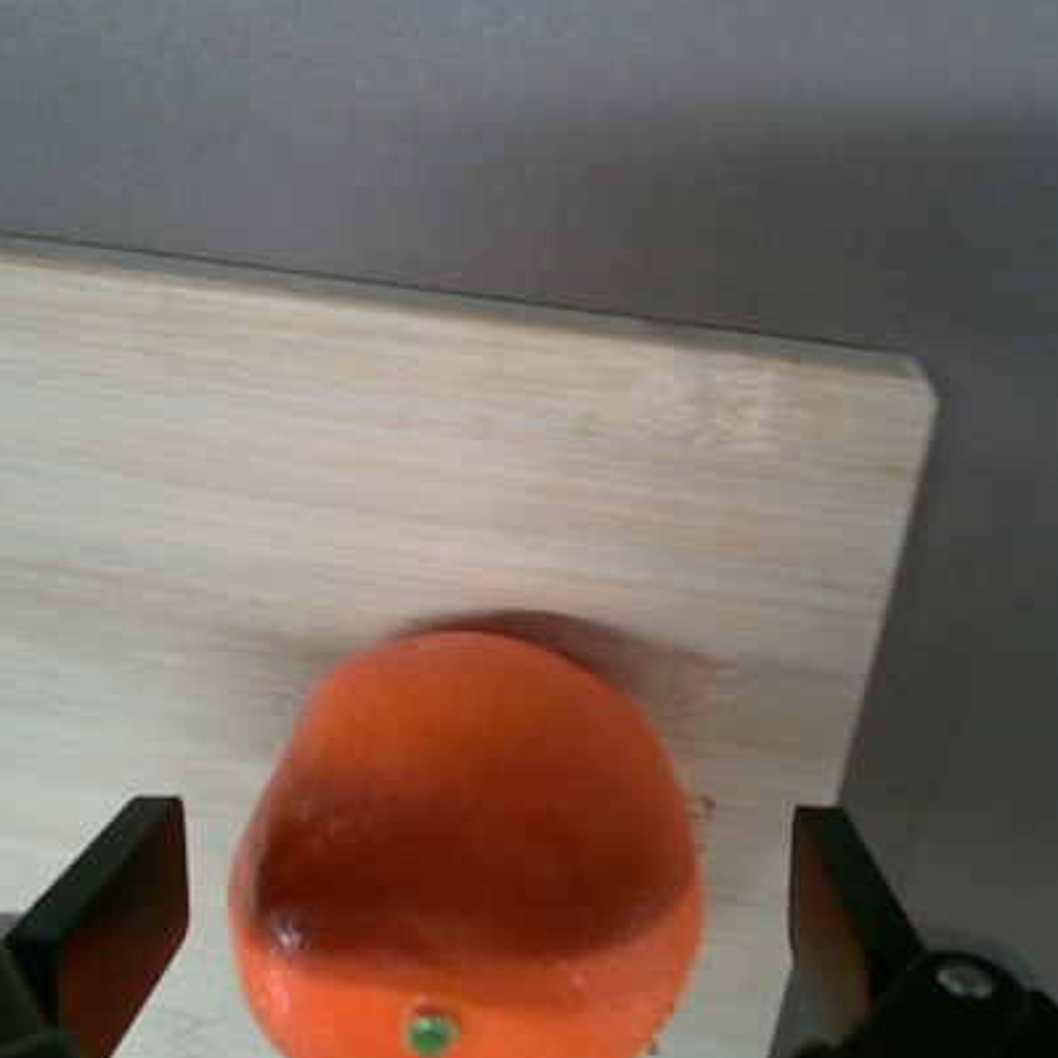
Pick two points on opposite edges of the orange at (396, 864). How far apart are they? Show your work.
Real size: about 7.0 cm
Endpoints: (234, 864), (698, 864)
Size in pixels = 698 - 234 = 464 px
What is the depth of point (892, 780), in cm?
20.3
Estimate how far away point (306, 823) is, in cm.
14.5
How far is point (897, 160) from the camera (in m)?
0.16
